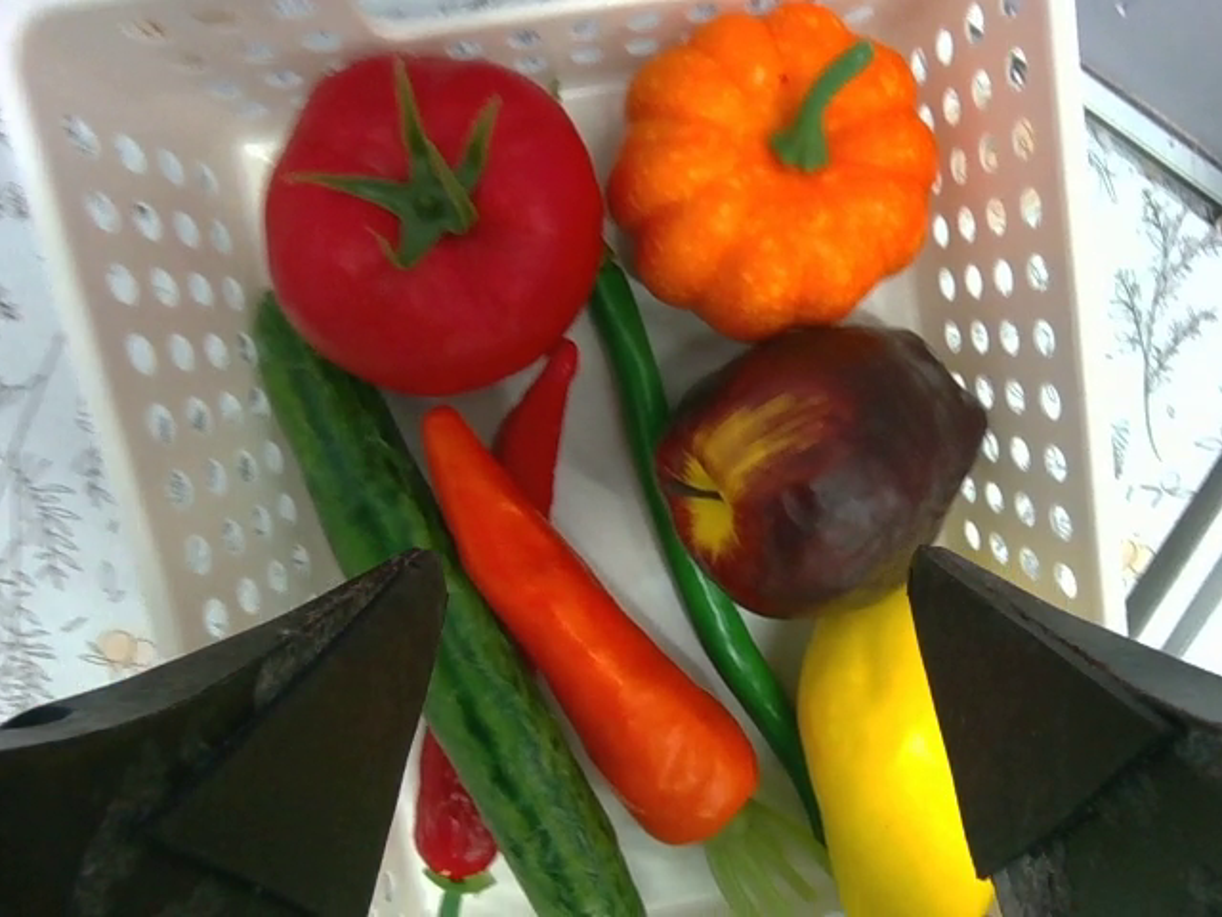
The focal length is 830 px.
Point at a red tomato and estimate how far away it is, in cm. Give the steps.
Location: (438, 323)
Edge pixels: (266, 211), (601, 242)
Apparent size = sqrt((601 - 266)**2 + (242 - 211)**2) = 336 px
Physical size ~ 7.4 cm
Depth = focal length * physical size / apparent size = 830 * 7.4 / 336 = 18.3 cm
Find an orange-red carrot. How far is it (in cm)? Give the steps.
Location: (663, 736)
Edge pixels: (430, 470), (729, 820)
Apparent size = sqrt((729 - 430)**2 + (820 - 470)**2) = 460 px
Physical size ~ 12.8 cm
Depth = focal length * physical size / apparent size = 830 * 12.8 / 460 = 23.1 cm
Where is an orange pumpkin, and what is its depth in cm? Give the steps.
Location: (776, 163)
Edge pixels: (617, 224), (918, 120)
Apparent size = sqrt((918 - 617)**2 + (224 - 120)**2) = 318 px
Physical size ~ 7.7 cm
Depth = focal length * physical size / apparent size = 830 * 7.7 / 318 = 20.1 cm
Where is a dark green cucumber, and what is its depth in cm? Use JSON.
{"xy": [489, 715], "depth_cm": 21.1}
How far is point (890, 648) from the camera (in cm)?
22.2
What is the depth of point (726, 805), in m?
0.232
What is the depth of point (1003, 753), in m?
0.108
